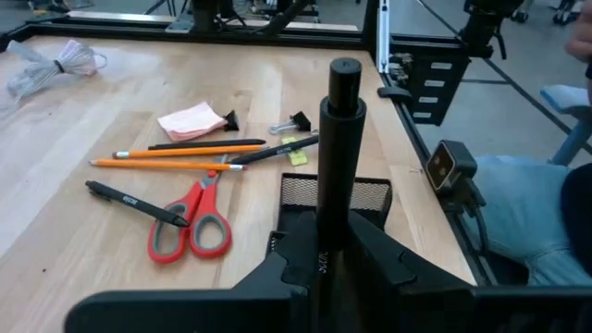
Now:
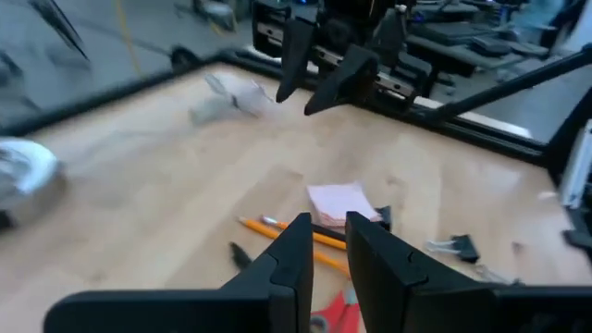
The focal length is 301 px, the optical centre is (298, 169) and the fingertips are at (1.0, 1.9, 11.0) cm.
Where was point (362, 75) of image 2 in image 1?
out of view
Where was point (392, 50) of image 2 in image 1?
out of view
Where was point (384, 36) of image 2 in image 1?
out of view
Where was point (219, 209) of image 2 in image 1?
[70, 161]
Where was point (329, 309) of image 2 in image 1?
[187, 196]
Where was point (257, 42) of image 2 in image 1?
out of view
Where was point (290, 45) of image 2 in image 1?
out of view
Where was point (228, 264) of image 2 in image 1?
[89, 200]
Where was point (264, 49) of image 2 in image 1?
out of view
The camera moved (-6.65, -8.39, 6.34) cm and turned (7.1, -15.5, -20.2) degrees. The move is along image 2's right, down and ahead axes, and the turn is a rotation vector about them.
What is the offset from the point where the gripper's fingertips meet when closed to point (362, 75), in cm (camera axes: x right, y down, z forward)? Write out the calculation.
Same point in image 1: out of view, so can't triangulate
Depth ~ 27.3 cm
Right of the camera = (x - centre x) * depth / focal length = (362 - 298) * 27.3 / 301 = 5.8 cm
Down from the camera = (y - centre y) * depth / focal length = (75 - 169) * 27.3 / 301 = -8.5 cm
From the fingertips = (right, down, depth) - fingertips = (5.8, -8.5, 27.3) - (1.0, 1.9, 11.0) = (4.8, -10.4, 16.3) cm
Between the fingers? no
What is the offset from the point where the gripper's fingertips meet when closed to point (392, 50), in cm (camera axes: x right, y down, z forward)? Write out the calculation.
Same point in image 1: out of view, so can't triangulate
Depth ~ 26.3 cm
Right of the camera = (x - centre x) * depth / focal length = (392 - 298) * 26.3 / 301 = 8.2 cm
Down from the camera = (y - centre y) * depth / focal length = (50 - 169) * 26.3 / 301 = -10.4 cm
From the fingertips = (right, down, depth) - fingertips = (8.2, -10.4, 26.3) - (1.0, 1.9, 11.0) = (7.2, -12.3, 15.3) cm
Between the fingers? no
